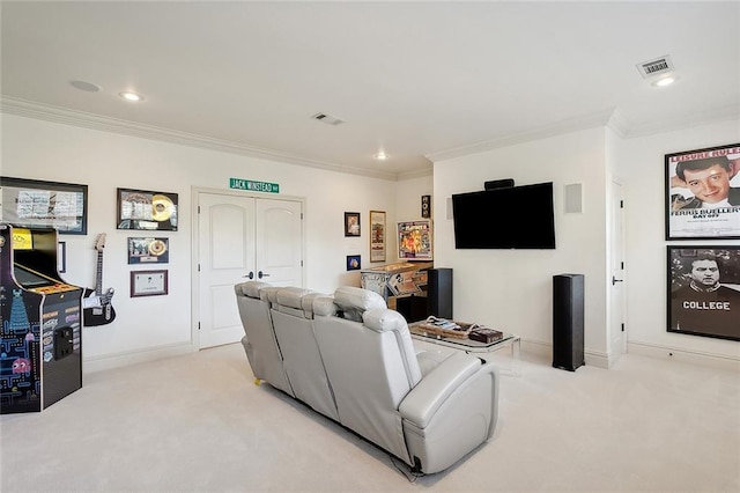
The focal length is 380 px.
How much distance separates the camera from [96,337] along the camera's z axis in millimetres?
4082

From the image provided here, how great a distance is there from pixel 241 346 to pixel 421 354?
3185 mm

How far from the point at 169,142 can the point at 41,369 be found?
2.71 meters

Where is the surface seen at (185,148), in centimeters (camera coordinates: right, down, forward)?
(-229, -121, 472)

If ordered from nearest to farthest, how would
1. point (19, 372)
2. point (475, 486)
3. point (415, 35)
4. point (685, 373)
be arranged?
point (475, 486) → point (415, 35) → point (19, 372) → point (685, 373)

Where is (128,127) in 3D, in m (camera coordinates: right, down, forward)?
(-2.67, -1.31, 4.20)

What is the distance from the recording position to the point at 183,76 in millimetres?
3074

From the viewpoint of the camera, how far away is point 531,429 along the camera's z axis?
269 cm

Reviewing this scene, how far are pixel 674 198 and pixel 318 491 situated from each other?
4636 millimetres

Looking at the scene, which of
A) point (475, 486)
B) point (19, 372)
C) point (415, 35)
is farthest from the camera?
point (19, 372)

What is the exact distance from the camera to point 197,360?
441 centimetres

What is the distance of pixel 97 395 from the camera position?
3389 mm

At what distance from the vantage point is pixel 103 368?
13.4 ft

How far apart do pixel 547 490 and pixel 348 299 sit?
1489 mm

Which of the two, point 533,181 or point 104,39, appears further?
point 533,181

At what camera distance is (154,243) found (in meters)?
4.45

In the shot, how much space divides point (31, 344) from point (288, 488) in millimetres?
2542

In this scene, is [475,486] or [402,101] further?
[402,101]

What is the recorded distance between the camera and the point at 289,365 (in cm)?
295

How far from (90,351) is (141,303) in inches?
25.9

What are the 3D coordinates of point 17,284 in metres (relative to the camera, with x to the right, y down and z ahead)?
(-2.82, 0.30, 3.04)

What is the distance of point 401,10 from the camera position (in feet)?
7.30

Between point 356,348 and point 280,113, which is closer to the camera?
point 356,348
